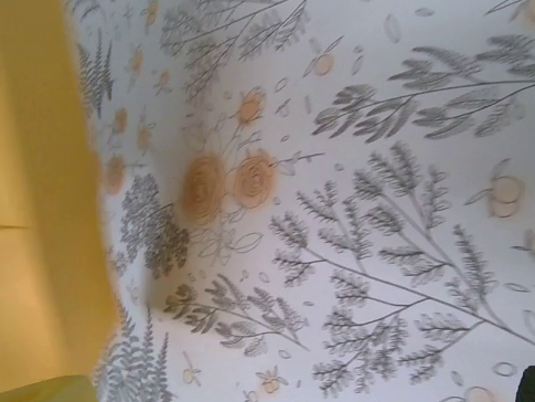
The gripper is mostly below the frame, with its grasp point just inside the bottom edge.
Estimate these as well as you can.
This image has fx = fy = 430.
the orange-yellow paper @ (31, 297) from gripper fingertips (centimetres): 11.9
